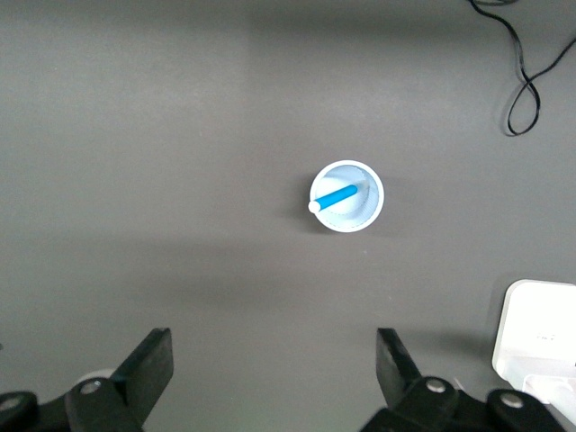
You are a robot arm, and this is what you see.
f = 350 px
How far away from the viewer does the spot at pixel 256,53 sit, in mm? 501 mm
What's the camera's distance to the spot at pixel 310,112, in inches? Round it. 20 in
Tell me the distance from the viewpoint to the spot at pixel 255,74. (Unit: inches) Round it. 20 in
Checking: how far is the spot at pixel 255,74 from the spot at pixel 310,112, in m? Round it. 0.10 m
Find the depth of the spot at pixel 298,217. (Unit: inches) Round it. 21 in
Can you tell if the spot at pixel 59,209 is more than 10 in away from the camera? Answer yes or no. yes
